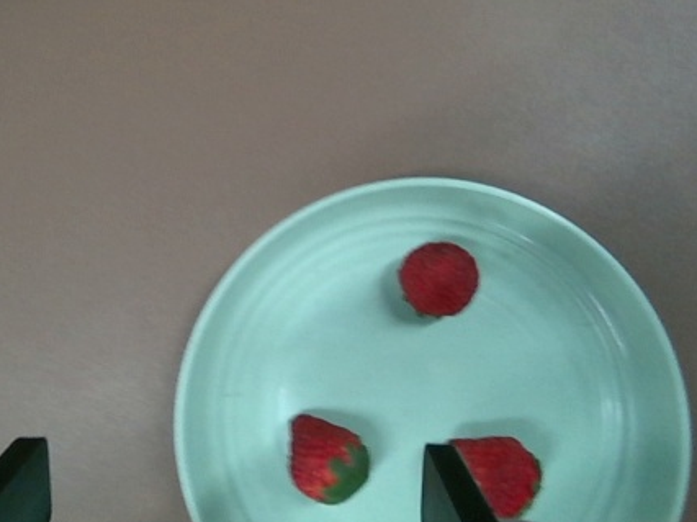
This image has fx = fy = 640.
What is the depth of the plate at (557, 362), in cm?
25.0
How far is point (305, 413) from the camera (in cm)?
27.3
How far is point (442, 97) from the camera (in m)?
0.283
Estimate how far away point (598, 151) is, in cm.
27.5
